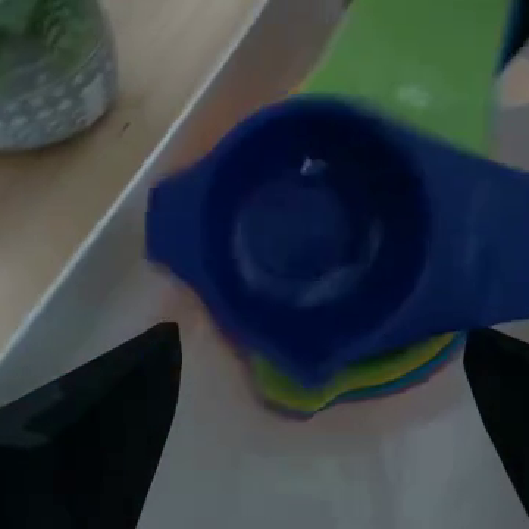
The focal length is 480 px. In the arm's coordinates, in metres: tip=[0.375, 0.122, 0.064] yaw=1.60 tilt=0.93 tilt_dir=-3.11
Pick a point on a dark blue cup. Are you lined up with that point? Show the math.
Dark blue cup: at (310, 241)
Going straight down, the gripper lands at: (322, 426)
Offset right in the picture ≈ -0.005 m
Offset up in the picture ≈ 0.025 m
Picture right, in the arm's axes = (cos(yaw), sin(yaw)) = (cos(1.60), sin(1.60)) = (-0.029, 1.000)
Picture up, in the arm's axes = (-sin(yaw), cos(yaw)) = (-1.000, -0.029)
Move = offset right × picture right + offset up × picture up = -0.005 × (-0.029, 1.000) + 0.025 × (-1.000, -0.029) = (-0.025, -0.006) m
New position = tip + move = (0.375, 0.122) + (-0.025, -0.006) = (0.350, 0.116) m
Length of the move = √((-0.025)² + (-0.006)²) = 0.026 m
Lined up (within 0.02 m)? 0.026 ≥ 0.02, so no
